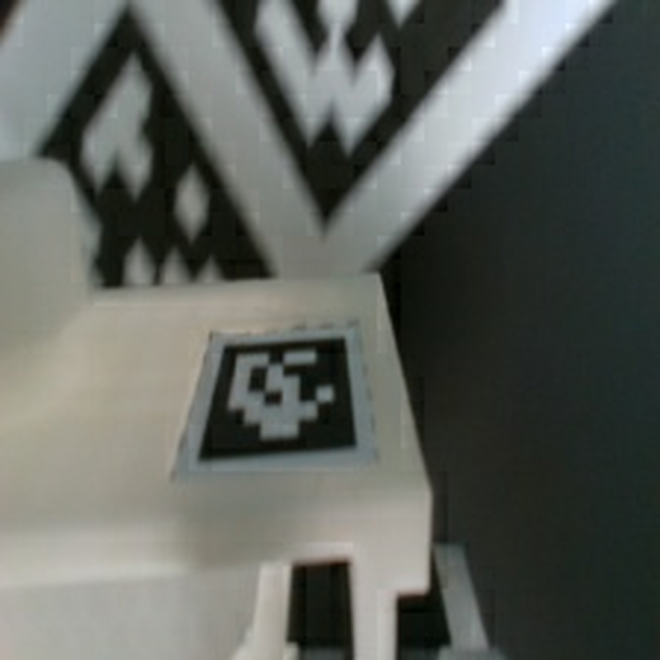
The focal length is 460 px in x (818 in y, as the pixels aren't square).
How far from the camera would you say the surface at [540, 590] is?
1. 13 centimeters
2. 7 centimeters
1
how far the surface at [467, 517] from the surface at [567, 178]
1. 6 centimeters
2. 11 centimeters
1
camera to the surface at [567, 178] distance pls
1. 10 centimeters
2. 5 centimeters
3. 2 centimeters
1
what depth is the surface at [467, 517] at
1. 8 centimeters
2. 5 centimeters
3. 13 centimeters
3
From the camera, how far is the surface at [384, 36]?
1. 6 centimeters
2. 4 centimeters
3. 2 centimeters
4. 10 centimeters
4
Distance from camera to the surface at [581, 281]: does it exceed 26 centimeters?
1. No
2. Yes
1
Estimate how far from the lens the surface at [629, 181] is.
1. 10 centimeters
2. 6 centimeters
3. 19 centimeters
1
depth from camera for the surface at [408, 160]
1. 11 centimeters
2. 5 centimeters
1
